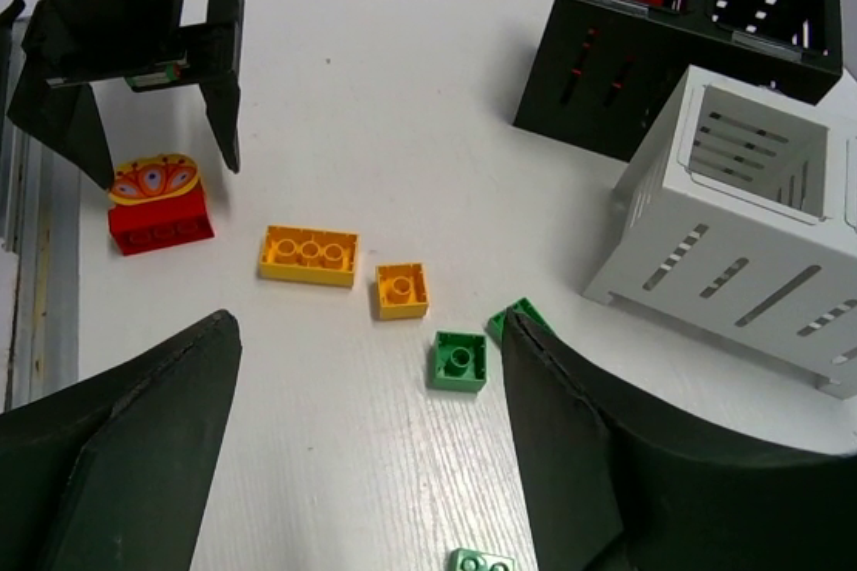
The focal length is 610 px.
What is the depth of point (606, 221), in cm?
46.8
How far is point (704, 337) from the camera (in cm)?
42.3
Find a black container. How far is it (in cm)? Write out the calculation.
Position in the image: (661, 25)
Edges: (548, 21), (824, 95)
Apparent size = √((824 - 548)² + (95 - 21)²) = 286 px
Real size ≈ 18.6 cm
Distance = focal length · real size / apparent size = 610 · 18.6 / 286 = 39.7 cm
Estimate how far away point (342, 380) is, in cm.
38.9
